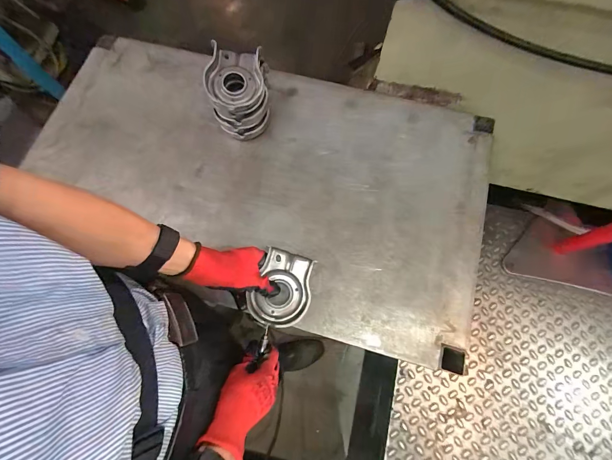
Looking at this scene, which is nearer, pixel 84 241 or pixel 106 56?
pixel 84 241

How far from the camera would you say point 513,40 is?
50.9 cm

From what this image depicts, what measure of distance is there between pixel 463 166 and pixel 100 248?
1.962 feet

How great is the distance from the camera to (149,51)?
68.6 cm

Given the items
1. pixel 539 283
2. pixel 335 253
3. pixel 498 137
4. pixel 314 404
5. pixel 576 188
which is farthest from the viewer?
pixel 314 404

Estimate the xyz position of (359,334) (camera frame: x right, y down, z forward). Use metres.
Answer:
(0.089, 0.174, 0.487)

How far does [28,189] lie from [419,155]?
23.08 inches

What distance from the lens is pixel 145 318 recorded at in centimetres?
33.3

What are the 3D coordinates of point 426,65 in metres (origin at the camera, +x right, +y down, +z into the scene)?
(0.258, -0.352, 0.630)

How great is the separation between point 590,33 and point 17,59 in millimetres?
1558

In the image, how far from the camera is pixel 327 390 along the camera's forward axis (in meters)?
1.158

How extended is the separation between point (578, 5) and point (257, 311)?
0.658m

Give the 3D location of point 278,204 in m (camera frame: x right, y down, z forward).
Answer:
(-0.053, -0.050, 0.564)

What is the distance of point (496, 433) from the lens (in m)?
0.821

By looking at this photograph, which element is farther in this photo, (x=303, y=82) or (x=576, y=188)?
(x=576, y=188)

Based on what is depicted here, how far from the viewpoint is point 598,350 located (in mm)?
870

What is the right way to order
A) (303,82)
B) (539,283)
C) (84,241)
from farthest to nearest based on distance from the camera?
(539,283)
(303,82)
(84,241)

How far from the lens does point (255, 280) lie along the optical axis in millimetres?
446

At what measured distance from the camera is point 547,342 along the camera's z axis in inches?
34.79

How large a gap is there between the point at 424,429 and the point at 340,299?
0.621 m

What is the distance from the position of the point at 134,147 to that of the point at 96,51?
0.299m

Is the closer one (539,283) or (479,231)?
(479,231)

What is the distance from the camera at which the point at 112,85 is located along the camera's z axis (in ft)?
2.226
